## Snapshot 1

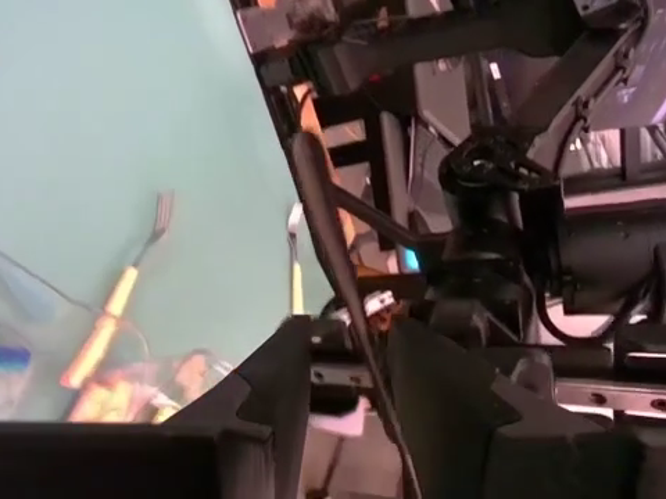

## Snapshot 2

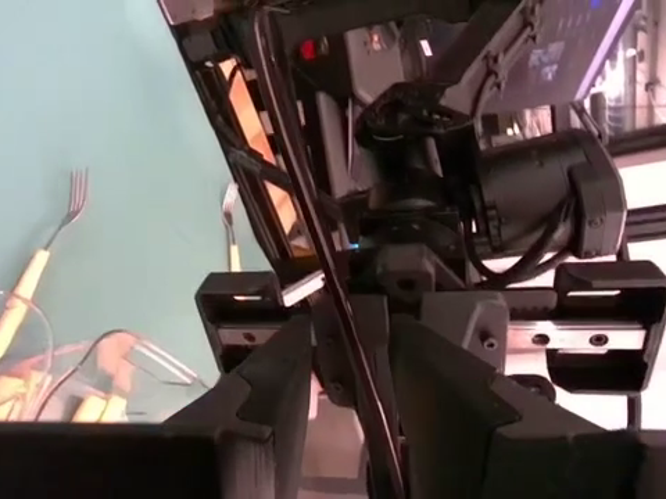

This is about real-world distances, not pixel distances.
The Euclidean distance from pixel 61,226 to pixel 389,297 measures 0.338 m.
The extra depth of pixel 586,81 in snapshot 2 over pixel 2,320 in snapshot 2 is 0.796 m.
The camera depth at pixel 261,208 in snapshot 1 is 0.610 m.
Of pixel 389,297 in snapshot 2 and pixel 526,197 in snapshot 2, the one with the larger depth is pixel 526,197 in snapshot 2.
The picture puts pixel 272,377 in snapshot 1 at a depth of 0.071 m.
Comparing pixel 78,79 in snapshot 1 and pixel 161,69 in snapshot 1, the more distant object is pixel 161,69 in snapshot 1.
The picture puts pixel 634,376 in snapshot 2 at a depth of 0.182 m.
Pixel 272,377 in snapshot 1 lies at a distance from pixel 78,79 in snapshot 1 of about 0.405 m.
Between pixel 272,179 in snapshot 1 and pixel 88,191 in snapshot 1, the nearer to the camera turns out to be pixel 88,191 in snapshot 1.
